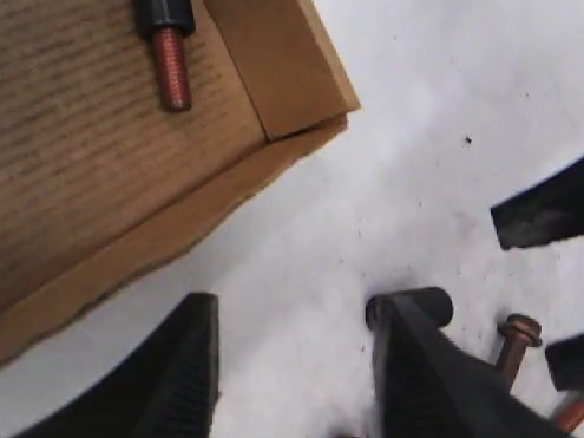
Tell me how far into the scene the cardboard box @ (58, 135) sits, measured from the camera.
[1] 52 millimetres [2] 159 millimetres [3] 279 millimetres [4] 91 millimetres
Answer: 2
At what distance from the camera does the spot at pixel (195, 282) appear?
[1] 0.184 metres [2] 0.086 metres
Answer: 1
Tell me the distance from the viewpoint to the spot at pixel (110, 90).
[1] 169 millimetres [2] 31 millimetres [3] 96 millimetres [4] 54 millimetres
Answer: 1
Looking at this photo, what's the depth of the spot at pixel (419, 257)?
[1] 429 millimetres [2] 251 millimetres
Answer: 2
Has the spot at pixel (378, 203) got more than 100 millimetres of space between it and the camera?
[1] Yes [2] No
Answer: 1
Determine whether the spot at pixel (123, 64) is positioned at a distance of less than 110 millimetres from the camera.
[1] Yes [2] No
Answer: 2
